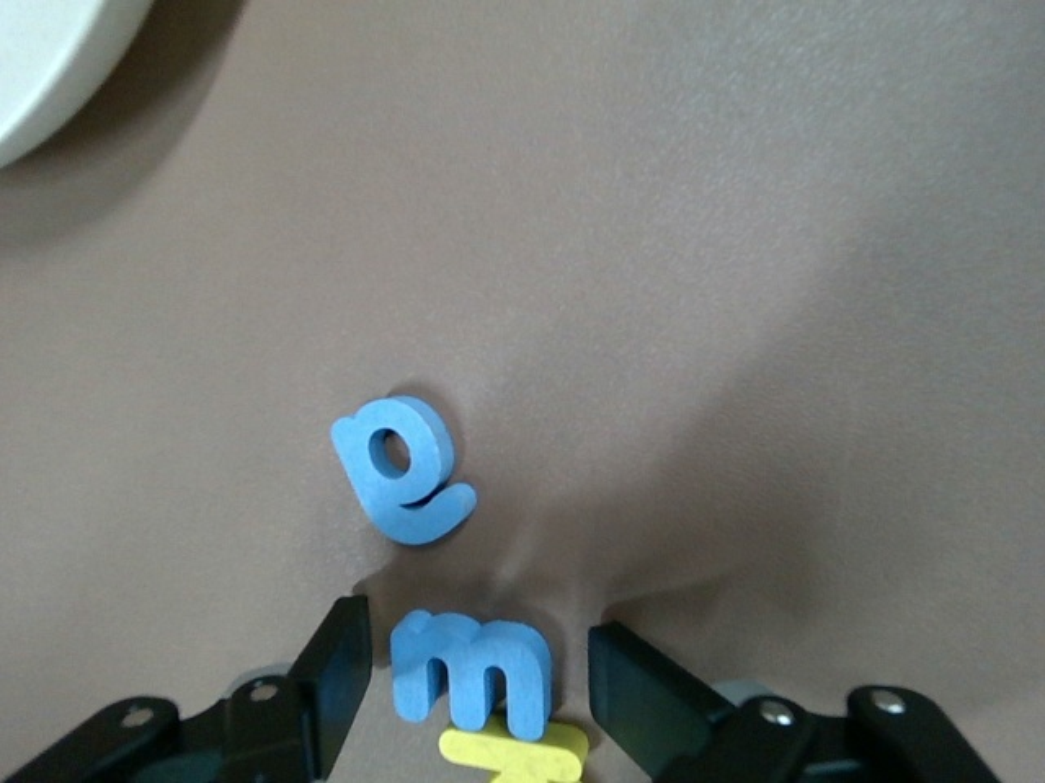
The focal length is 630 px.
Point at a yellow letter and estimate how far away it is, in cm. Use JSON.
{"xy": [515, 756], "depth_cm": 14.0}
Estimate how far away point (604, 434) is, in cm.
13.2
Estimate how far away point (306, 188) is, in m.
0.142
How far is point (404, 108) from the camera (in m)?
0.134
